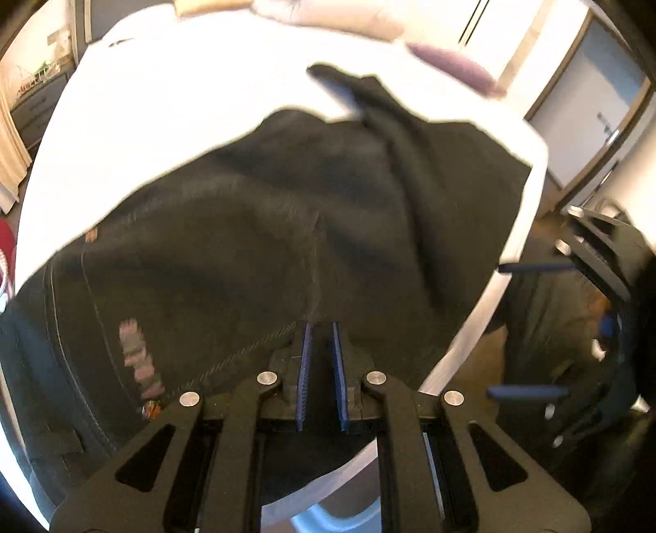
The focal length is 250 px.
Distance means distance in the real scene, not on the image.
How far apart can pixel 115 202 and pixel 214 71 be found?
35.5cm

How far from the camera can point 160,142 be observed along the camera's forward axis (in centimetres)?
24.1

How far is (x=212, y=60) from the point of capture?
39.1 centimetres

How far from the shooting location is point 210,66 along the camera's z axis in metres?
0.373

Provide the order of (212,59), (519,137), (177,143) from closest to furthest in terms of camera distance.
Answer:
1. (177,143)
2. (212,59)
3. (519,137)

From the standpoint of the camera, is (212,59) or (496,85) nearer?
(212,59)

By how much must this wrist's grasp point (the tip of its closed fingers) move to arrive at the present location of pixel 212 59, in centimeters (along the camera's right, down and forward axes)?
(-24.7, -49.9, 26.4)

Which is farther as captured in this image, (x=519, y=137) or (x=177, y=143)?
(x=519, y=137)

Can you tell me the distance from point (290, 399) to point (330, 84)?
49.5 cm

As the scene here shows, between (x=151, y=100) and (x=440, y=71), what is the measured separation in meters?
1.029

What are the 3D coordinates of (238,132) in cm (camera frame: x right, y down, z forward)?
(-10.2, -16.1, 26.9)

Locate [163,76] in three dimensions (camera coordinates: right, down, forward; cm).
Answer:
(-32.3, -38.3, 33.4)

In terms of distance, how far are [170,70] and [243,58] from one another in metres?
0.168

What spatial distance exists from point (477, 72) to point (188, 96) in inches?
39.86

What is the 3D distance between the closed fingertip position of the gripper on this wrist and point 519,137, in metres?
0.959

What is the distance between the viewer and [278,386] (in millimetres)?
92

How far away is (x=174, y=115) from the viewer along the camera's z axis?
27.3 cm

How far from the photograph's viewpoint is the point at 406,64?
64.1cm

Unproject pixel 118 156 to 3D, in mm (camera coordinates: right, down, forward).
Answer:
(-255, -136, 220)

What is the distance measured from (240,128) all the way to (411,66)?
29.10 inches

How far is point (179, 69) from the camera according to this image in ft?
1.163

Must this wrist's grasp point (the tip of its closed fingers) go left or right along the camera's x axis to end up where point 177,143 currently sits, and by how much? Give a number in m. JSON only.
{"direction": "left", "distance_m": 0.174}

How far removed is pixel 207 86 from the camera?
0.325 metres

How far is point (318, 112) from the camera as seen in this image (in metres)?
0.322

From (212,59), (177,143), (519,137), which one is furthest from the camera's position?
(519,137)
